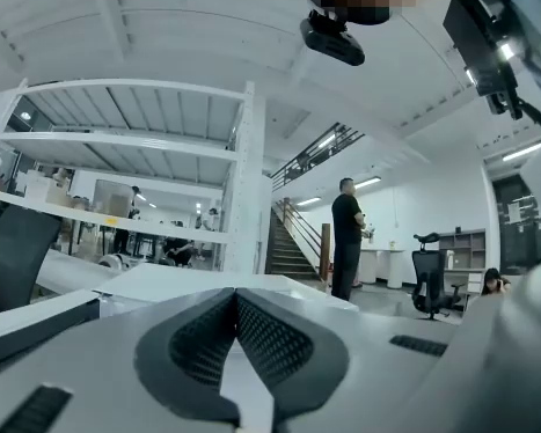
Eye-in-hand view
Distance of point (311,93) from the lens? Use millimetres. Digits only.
1769

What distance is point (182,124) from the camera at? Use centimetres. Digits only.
113.5

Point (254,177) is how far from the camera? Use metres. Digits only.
1.321

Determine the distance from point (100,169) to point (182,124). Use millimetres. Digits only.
811

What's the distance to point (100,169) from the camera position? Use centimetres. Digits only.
97.8

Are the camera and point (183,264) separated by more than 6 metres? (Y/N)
N

